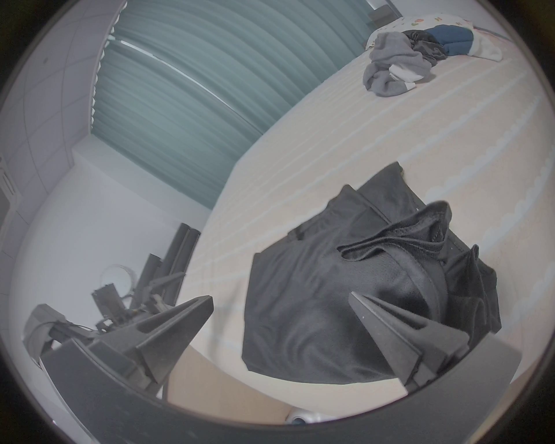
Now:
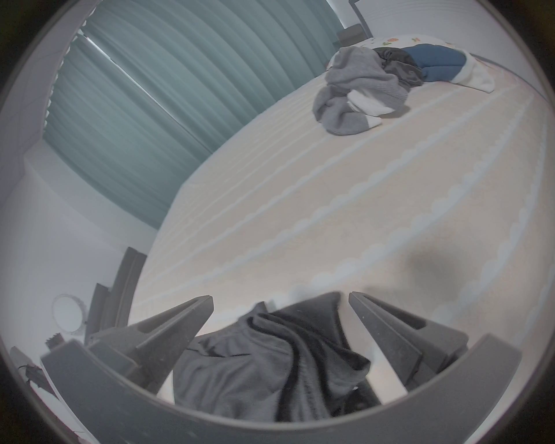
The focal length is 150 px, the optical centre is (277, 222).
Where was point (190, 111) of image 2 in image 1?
[241, 97]
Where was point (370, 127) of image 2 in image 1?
[408, 89]
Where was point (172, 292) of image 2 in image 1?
[246, 227]
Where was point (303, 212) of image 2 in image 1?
[368, 140]
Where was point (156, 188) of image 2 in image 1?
[210, 170]
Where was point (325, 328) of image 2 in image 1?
[397, 180]
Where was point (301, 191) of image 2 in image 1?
[363, 130]
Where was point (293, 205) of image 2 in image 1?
[359, 138]
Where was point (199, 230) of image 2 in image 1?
[272, 178]
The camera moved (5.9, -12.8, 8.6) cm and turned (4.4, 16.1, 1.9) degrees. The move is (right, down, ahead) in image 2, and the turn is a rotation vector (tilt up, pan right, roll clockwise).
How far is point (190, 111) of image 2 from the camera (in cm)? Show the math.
Same point in image 1: (241, 97)
Lens distortion: too large to triangulate
Estimated depth ≈ 102.3 cm
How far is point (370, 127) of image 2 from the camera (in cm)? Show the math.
Same point in image 1: (408, 89)
Lens distortion: too large to triangulate
Estimated depth ≈ 20.3 cm
